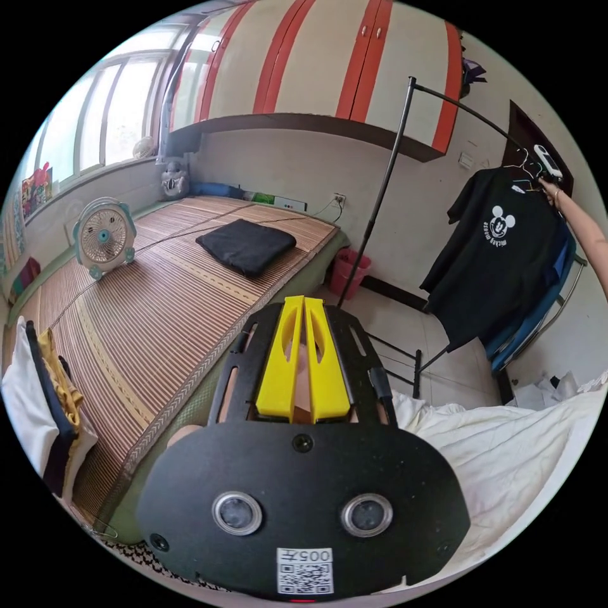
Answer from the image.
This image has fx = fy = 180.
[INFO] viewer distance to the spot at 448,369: 132.2cm
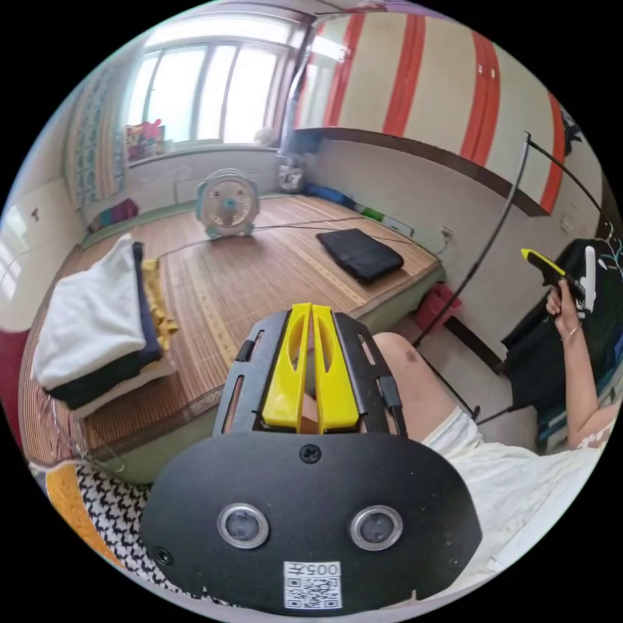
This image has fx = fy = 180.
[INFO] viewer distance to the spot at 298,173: 179.4cm
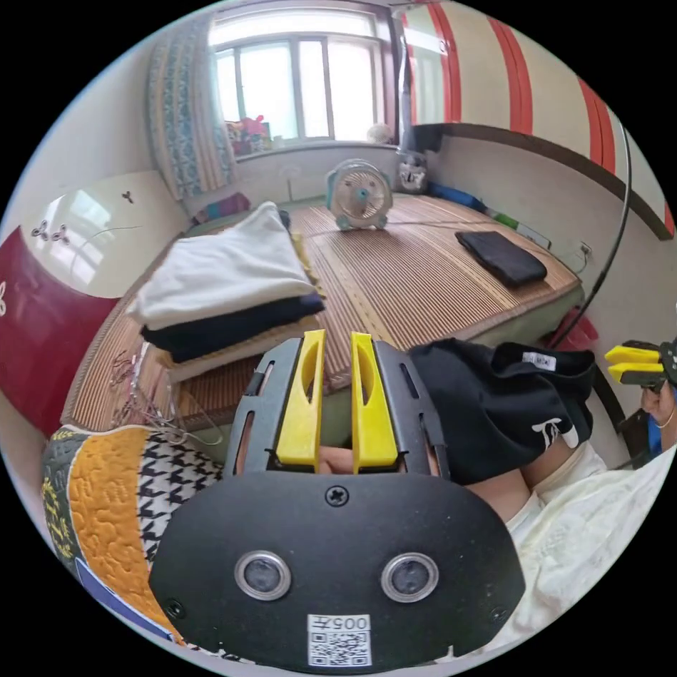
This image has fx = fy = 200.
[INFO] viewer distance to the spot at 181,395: 39.9cm
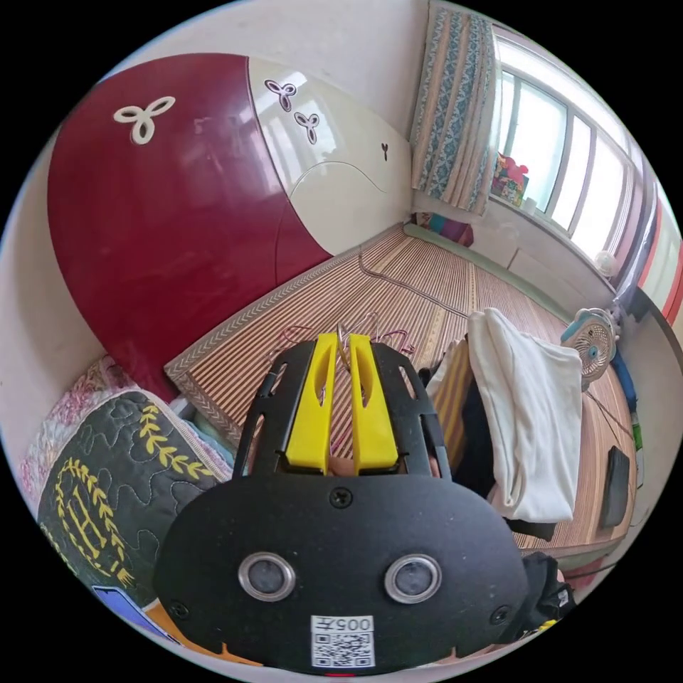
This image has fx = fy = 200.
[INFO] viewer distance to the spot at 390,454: 6.3cm
